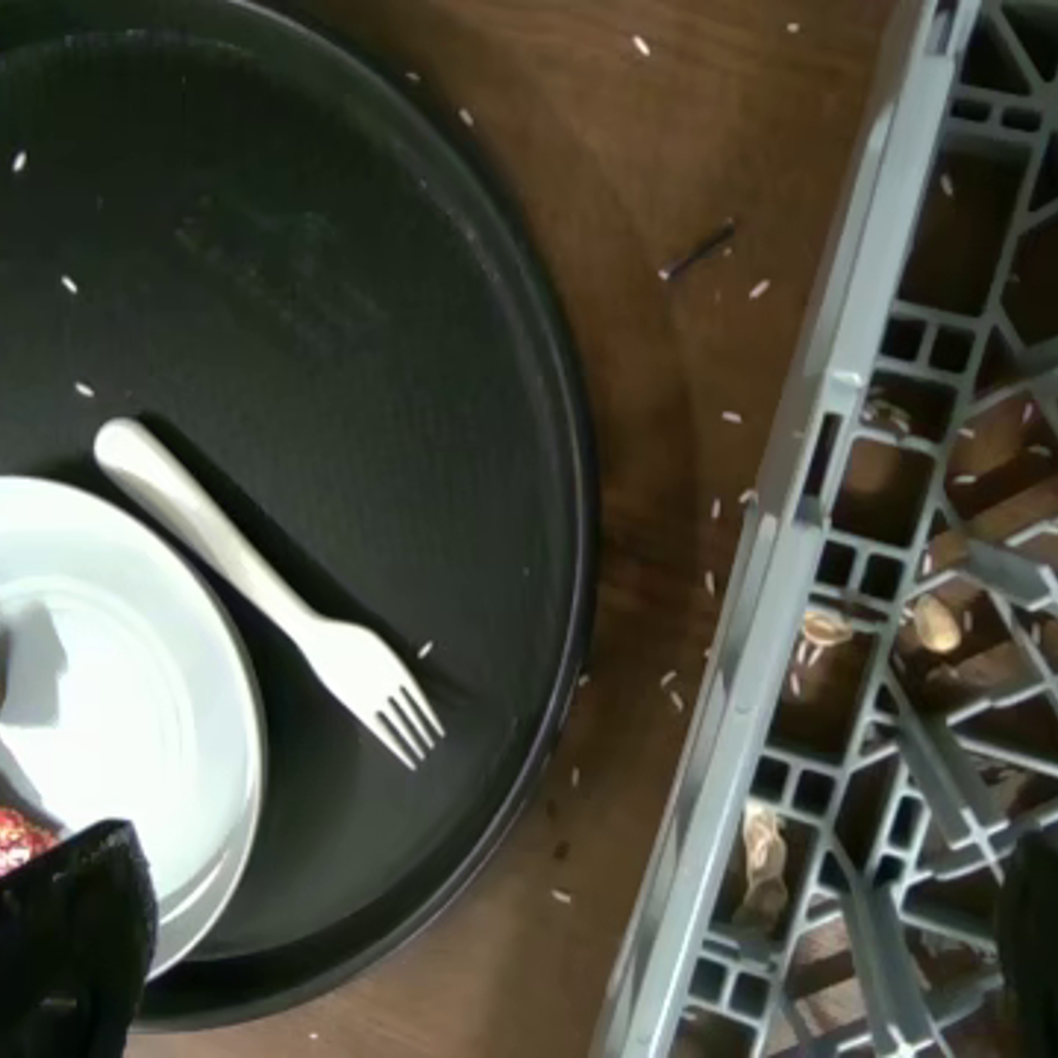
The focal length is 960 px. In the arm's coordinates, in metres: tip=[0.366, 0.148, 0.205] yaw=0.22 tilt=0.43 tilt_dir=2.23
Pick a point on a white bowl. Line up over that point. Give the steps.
White bowl: at (13, 562)
Where the gripper would land: (694, 609)
Gap right in the image ≈ -0.247 m
Gap up in the image ≈ 0.010 m
Image right, in the arm's axes = (cos(yaw), sin(yaw)) = (cos(0.22), sin(0.22)) = (0.976, 0.218)
Image up, in the arm's axes = (-sin(yaw), cos(yaw)) = (-0.218, 0.976)
Move = gap right * image right + gap up * image up = -0.247 * (0.976, 0.218) + 0.010 * (-0.218, 0.976) = (-0.243, -0.044) m
Target = tip + move = (0.366, 0.148) + (-0.243, -0.044) = (0.123, 0.104) m
Distance to move = sqrt((-0.243)^2 + (-0.044)^2) = 0.247 m
Lined up before moving (within 0.02 m)? 0.247 >= 0.02, so no
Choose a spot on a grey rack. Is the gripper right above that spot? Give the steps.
Grey rack: at (1050, 104)
Where the gripper would land: (694, 609)
Gap right in the image ≈ 0.096 m
Gap up in the image ≈ 0.145 m
Image right, in the arm's axes = (cos(yaw), sin(yaw)) = (cos(0.22), sin(0.22)) = (0.976, 0.218)
Image up, in the arm's axes = (-sin(yaw), cos(yaw)) = (-0.218, 0.976)
Move = gap right * image right + gap up * image up = 0.096 * (0.976, 0.218) + 0.145 * (-0.218, 0.976) = (0.062, 0.162) m
Target = tip + move = (0.366, 0.148) + (0.062, 0.162) = (0.428, 0.310) m
Distance to move = sqrt(0.062^2 + 0.162^2) = 0.173 m
Lined up (within 0.02 m)? 0.173 >= 0.02, so no
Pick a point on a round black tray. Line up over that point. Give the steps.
Round black tray: at (307, 312)
Where the gripper would land: (694, 609)
Gap right in the image ≈ -0.130 m
Gap up in the image ≈ 0.097 m
Image right, in the arm's axes = (cos(yaw), sin(yaw)) = (cos(0.22), sin(0.22)) = (0.976, 0.218)
Image up, in the arm's axes = (-sin(yaw), cos(yaw)) = (-0.218, 0.976)
Move = gap right * image right + gap up * image up = -0.130 * (0.976, 0.218) + 0.097 * (-0.218, 0.976) = (-0.148, 0.066) m
Target = tip + move = (0.366, 0.148) + (-0.148, 0.066) = (0.218, 0.214) m
Distance to move = sqrt((-0.148)^2 + 0.066^2) = 0.162 m
Lined up before moving (within 0.02 m)? 0.162 >= 0.02, so no
